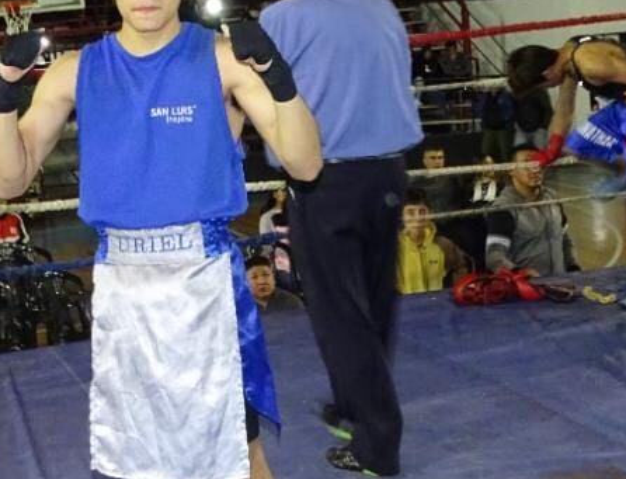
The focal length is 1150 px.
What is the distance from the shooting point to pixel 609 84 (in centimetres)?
392

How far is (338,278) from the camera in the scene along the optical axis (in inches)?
104

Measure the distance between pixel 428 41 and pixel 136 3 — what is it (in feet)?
8.97

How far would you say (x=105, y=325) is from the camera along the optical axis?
1875 millimetres

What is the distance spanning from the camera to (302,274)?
8.91 feet

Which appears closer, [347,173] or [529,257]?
[347,173]

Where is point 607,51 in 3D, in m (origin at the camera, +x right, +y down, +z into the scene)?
(0.95, -0.61, 3.85)

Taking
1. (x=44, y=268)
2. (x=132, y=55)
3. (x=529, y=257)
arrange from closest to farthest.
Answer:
(x=132, y=55)
(x=44, y=268)
(x=529, y=257)

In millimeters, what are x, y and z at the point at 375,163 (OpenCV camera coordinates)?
(141, -172, 2644)

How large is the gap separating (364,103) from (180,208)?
2.90 feet

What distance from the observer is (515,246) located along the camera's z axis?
4772mm

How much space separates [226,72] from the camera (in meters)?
1.82

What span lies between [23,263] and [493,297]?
9.63ft

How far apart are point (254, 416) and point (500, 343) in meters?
1.85

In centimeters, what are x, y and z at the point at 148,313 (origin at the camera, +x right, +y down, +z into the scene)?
(-27, 12, 184)

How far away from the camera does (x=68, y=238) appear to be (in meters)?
9.99

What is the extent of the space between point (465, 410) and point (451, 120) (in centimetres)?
864

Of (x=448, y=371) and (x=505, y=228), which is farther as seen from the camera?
(x=505, y=228)

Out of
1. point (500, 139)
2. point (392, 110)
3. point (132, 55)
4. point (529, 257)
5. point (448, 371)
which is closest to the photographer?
point (132, 55)

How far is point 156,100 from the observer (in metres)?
1.80

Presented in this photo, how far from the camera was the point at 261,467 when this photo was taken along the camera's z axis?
1910mm

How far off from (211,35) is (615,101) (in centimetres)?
244

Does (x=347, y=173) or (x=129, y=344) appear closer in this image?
(x=129, y=344)
